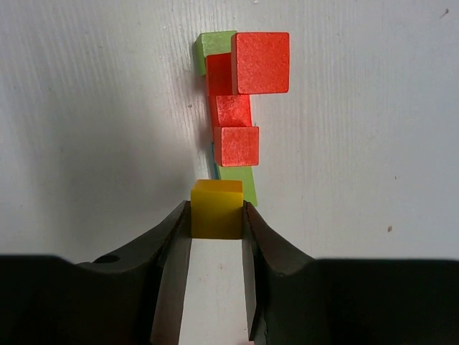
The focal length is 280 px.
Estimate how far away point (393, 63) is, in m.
0.245
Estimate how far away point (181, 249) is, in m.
0.101
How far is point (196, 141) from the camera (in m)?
0.220
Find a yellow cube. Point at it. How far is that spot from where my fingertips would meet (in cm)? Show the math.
Where the fingertips would meet: pixel (217, 208), depth ≈ 14.9 cm
Yellow cube: pixel (217, 199), depth ≈ 13.4 cm
Ahead = object depth − fingertip depth = 13.4 − 14.9 = -1.5 cm
Right of the fingertips ≈ 0.1 cm
Down from the fingertips ≈ -0.6 cm
Distance = √(ahead² + right² + down²) = √((-1.5)² + 0.1² + (-0.6)²) = 1.6 cm
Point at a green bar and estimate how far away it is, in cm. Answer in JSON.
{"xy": [209, 43], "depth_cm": 18.0}
